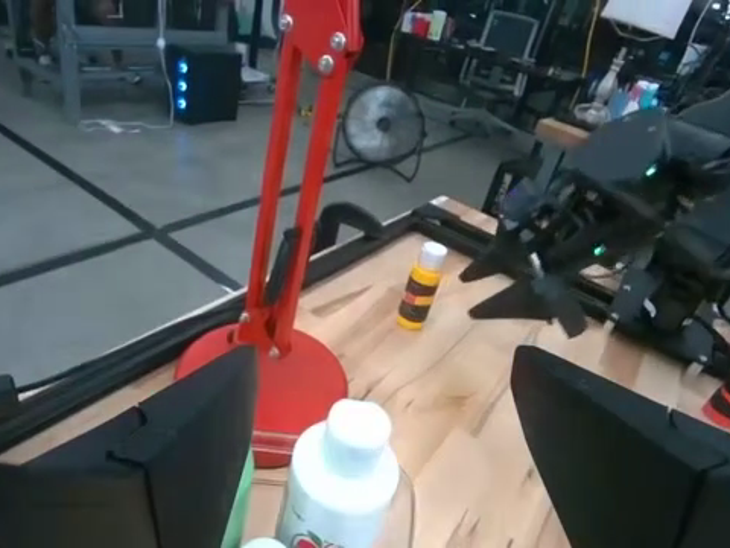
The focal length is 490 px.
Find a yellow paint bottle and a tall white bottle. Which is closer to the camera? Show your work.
Yellow paint bottle: at (428, 268), depth ≈ 52.4 cm
Tall white bottle: at (342, 478), depth ≈ 21.0 cm
Depths: 21.0 < 52.4
Closer: tall white bottle
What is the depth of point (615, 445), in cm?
7.3
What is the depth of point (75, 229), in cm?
212.9
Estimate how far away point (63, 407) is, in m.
0.37
